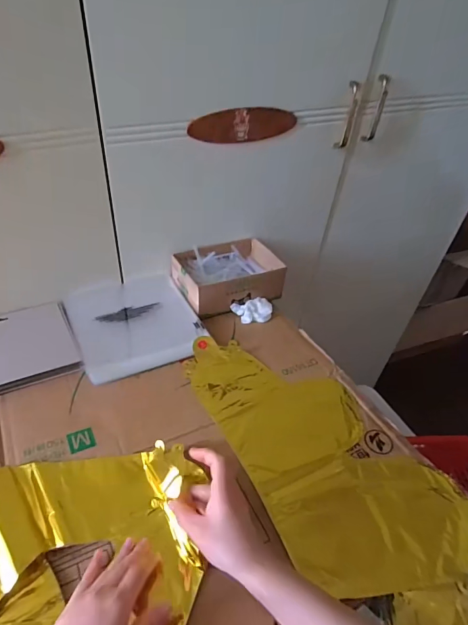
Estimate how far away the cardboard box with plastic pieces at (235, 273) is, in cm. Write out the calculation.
Opposite edges: (178, 289), (283, 262)
True span ≈ 21.0 cm
Span in pixels = √((283 - 178)² + (289 - 262)²) = 108 px
Focal length ≈ 390 px
Distance = focal length × true span / span in pixels = 390 × 21.0 / 108 = 75.8 cm
